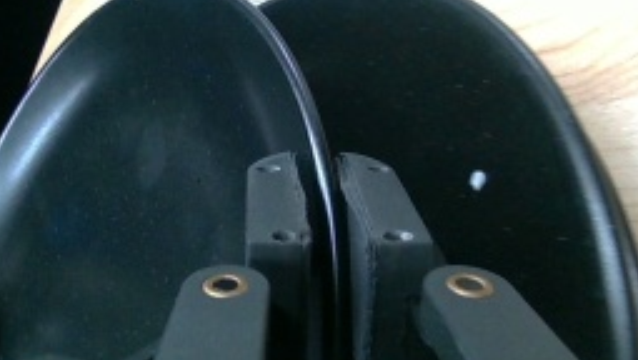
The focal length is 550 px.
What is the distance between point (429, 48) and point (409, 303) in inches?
2.87

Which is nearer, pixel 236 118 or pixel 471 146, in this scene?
pixel 471 146

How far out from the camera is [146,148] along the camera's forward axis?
0.592 ft

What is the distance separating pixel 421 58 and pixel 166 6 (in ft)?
0.290

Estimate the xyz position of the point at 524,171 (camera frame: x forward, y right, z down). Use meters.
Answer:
(0.107, 0.039, -0.002)

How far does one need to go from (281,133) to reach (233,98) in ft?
0.098

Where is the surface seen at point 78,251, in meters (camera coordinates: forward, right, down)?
(0.199, -0.091, 0.027)

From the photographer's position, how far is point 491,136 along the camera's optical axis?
114 mm

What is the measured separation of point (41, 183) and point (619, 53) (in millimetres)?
205

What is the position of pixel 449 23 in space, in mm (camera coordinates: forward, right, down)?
(123, 29, -35)

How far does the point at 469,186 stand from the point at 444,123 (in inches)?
0.61

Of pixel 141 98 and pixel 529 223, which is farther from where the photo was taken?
pixel 141 98

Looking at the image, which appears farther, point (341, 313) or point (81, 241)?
point (81, 241)

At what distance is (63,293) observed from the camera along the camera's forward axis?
0.204m

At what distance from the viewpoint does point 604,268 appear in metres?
0.093

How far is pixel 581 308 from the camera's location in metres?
0.087

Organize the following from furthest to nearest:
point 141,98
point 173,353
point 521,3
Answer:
point 141,98 → point 521,3 → point 173,353

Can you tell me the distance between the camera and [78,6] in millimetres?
568

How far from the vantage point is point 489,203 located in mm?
113

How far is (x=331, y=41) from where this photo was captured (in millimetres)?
152

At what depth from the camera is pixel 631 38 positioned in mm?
131

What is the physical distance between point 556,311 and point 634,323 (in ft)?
0.047

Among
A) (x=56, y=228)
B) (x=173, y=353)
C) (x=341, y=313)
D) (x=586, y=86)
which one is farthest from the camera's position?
(x=56, y=228)
